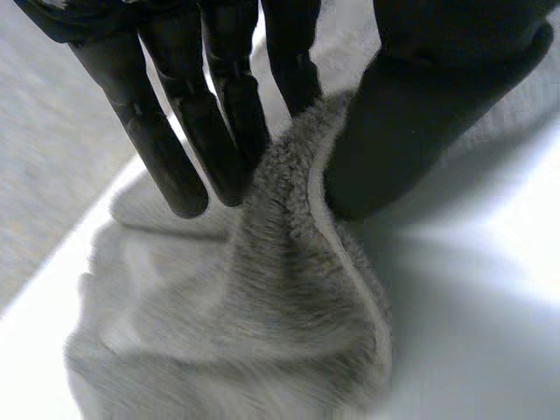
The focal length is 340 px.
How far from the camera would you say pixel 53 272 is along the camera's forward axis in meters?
0.512

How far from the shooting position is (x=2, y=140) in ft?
1.620

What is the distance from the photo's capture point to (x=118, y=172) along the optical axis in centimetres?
59.1

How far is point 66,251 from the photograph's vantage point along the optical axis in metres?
0.530

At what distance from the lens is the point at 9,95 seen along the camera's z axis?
0.490 m

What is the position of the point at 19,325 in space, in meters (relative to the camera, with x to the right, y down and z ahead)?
(-0.361, 0.157, 0.471)

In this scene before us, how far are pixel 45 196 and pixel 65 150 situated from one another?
79 mm

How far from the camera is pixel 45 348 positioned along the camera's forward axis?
16.05 inches

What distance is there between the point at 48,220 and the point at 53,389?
0.287 m

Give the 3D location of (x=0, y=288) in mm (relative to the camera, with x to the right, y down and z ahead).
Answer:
(-429, 116, 521)

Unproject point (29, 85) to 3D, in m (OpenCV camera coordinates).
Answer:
(-0.371, -0.188, 0.502)

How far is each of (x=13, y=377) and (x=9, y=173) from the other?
11.25 inches

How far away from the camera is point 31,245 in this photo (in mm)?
535

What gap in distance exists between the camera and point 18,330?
1.528ft

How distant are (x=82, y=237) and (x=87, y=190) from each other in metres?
0.087

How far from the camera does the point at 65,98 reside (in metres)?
0.530

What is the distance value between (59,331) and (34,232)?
0.204m
